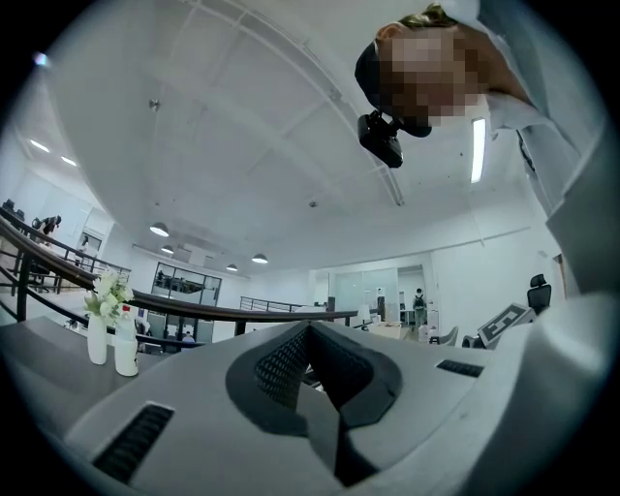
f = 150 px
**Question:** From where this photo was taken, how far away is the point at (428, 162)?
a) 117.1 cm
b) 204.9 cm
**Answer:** b

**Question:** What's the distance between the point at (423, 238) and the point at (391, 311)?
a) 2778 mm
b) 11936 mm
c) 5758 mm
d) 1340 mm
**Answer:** a

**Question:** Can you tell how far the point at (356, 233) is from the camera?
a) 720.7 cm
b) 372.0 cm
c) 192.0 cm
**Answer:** b

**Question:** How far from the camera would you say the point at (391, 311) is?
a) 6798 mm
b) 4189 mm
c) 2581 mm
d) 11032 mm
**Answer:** b

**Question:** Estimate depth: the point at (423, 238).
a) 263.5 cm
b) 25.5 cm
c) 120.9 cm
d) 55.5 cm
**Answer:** a

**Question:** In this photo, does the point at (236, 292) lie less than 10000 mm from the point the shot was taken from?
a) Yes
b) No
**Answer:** a

